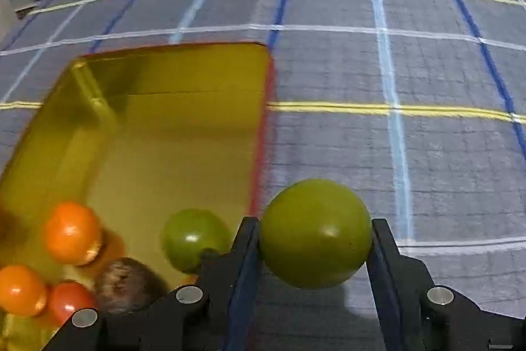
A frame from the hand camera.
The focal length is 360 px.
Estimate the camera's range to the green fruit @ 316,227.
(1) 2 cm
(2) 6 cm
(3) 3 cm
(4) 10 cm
4
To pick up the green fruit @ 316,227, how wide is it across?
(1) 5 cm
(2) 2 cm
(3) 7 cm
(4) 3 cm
4
